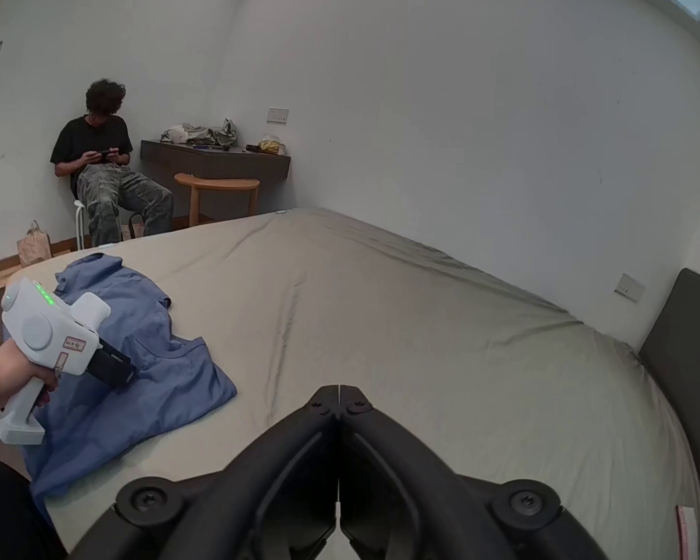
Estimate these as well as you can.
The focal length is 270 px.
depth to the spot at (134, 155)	140.5cm
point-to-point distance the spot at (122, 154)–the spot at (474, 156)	200.6cm
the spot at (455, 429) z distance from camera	40.7cm
